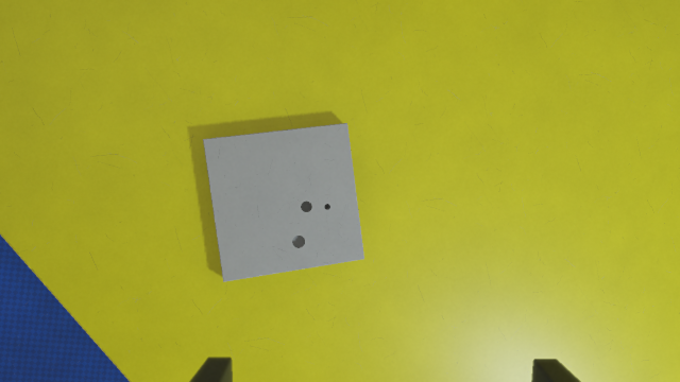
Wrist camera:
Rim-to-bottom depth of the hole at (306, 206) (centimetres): 0.8
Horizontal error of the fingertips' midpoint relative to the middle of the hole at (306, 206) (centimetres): 3.3
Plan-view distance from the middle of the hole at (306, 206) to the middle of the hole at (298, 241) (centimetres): 2.5
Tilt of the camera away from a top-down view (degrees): 10
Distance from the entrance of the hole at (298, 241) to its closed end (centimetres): 0.6
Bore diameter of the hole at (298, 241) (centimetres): 0.9
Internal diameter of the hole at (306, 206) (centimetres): 0.8
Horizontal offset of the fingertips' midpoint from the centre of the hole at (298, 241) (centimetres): 1.1
